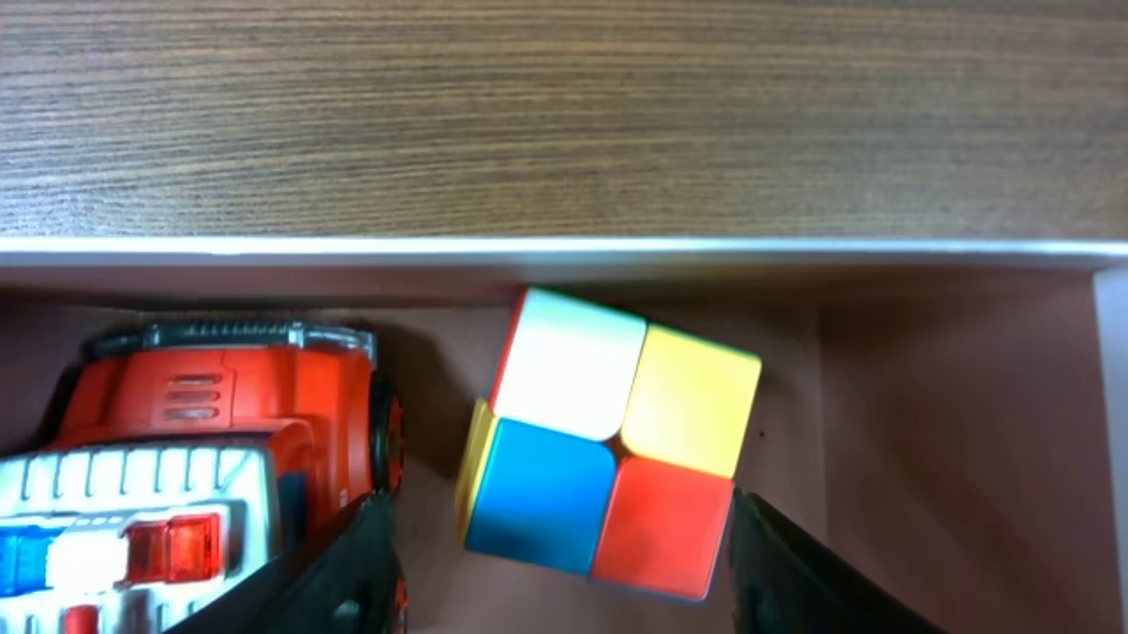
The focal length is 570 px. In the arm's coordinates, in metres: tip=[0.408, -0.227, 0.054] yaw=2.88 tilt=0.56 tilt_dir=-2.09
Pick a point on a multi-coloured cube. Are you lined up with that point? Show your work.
Multi-coloured cube: at (612, 381)
Spot straight below the gripper: (551, 506)
Error right in the picture ≈ 0.012 m
Error up in the picture ≈ 0.023 m
Picture right, in the arm's axes = (cos(yaw), sin(yaw)) = (cos(2.88), sin(2.88)) = (-0.966, 0.259)
Picture up, in the arm's axes = (-sin(yaw), cos(yaw)) = (-0.259, -0.966)
Move = error right * picture right + error up * picture up = 0.012 * (-0.966, 0.259) + 0.023 * (-0.259, -0.966) = (-0.018, -0.019) m
New position = tip + move = (0.408, -0.227) + (-0.018, -0.019) = (0.390, -0.246) m
Distance to move = sqrt((-0.018)^2 + (-0.019)^2) = 0.026 m
Lined up (within 0.02 m)? 0.026 >= 0.02, so no
